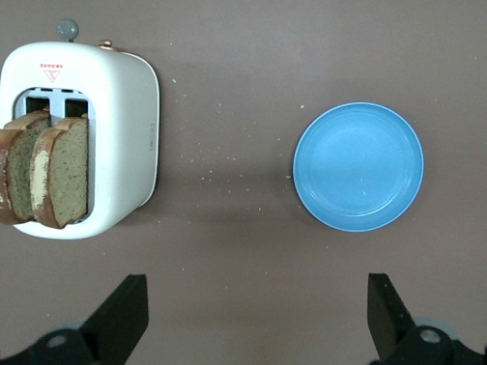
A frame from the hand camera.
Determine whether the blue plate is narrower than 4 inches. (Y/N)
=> N.
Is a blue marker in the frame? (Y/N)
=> N.
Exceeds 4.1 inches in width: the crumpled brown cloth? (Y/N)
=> Not in the image.
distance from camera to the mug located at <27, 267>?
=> Mug not visible.
